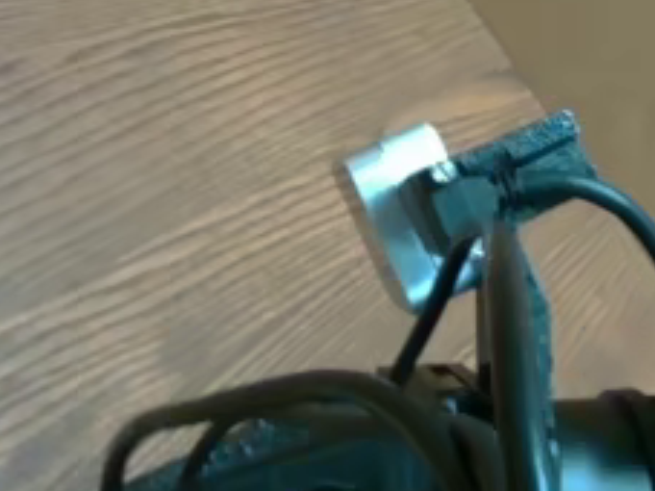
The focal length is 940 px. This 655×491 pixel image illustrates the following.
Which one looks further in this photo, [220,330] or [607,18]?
[607,18]

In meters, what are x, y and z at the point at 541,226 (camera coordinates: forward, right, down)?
(0.813, 0.188, -0.017)

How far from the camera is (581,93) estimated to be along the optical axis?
2.930ft

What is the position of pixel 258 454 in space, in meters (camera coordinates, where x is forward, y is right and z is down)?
(0.213, -0.014, 0.046)

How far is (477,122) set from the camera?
82.9 cm

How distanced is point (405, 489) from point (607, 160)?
76.2 cm

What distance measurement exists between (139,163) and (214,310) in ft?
0.314

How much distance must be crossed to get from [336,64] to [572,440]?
0.555m

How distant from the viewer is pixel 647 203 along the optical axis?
0.894m

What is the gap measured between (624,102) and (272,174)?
40.3cm

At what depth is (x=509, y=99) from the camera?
34.83 inches

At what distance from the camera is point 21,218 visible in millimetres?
511

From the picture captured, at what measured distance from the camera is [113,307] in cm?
51.6

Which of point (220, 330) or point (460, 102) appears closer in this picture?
point (220, 330)

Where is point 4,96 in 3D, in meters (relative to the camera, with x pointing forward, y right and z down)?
(0.540, -0.162, -0.076)

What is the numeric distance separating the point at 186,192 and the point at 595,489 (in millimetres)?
410

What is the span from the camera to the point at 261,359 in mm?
555

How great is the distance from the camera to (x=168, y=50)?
0.633 m

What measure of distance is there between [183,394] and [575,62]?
548mm

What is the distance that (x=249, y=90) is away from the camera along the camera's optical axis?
66.4cm
